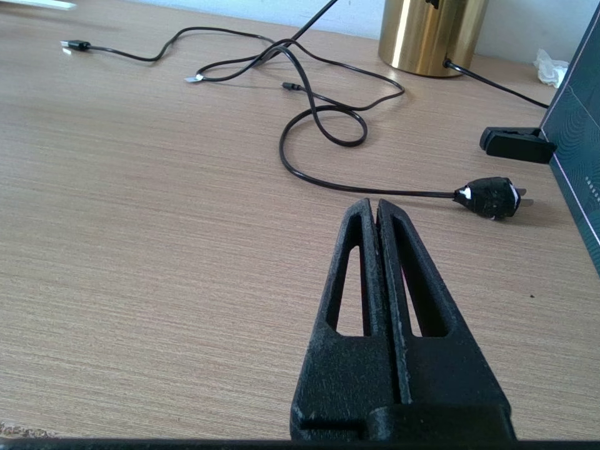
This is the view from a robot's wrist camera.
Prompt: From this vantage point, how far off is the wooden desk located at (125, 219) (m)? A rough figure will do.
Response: 0.28 m

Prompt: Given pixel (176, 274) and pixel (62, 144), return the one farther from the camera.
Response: Pixel (62, 144)

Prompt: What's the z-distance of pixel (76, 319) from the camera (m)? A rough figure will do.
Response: 0.22 m

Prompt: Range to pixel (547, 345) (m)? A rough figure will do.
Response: 0.22 m

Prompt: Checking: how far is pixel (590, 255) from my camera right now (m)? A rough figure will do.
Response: 0.27 m

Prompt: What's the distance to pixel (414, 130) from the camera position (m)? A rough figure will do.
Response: 0.40 m

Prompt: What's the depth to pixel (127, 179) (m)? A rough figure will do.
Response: 0.31 m

